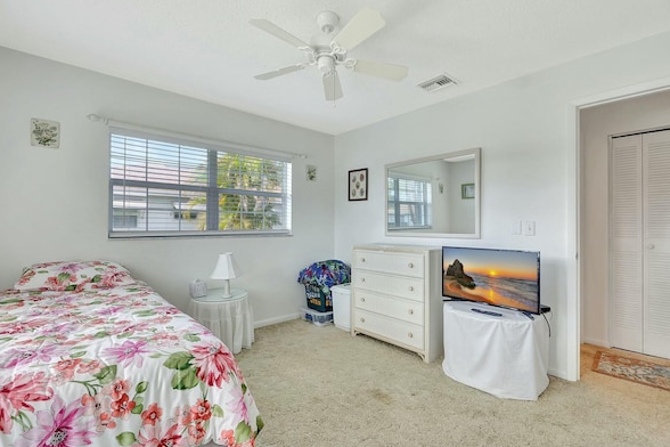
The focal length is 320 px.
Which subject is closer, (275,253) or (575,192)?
(575,192)

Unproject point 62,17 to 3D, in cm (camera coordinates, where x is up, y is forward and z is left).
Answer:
(126, 196, 167)

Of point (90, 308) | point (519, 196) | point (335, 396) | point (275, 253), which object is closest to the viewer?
point (90, 308)

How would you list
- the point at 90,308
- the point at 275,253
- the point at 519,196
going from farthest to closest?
the point at 275,253
the point at 519,196
the point at 90,308

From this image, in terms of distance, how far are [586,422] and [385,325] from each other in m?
1.57

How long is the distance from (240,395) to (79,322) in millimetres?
980

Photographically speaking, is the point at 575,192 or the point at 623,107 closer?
the point at 575,192

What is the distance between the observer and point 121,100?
2.77 metres

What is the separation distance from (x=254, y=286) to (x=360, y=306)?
4.01 ft

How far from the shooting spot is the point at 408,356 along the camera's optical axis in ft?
9.39

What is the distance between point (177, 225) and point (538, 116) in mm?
3329

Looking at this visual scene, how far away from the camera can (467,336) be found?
2.35 meters

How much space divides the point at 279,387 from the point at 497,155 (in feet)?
8.54

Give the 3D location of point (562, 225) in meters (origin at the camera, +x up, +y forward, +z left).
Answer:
(-0.02, 2.46, -1.73)

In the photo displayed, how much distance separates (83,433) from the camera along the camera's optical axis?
0.98m

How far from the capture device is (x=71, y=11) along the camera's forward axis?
1.90m

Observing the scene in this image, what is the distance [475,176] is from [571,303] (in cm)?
127

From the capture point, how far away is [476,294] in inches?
100

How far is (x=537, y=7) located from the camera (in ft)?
6.07

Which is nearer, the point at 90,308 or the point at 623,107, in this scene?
the point at 90,308

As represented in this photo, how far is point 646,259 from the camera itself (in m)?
2.87

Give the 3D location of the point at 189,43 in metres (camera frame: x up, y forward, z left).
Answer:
(1.24, 2.22, 1.01)

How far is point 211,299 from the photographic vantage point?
9.38 ft
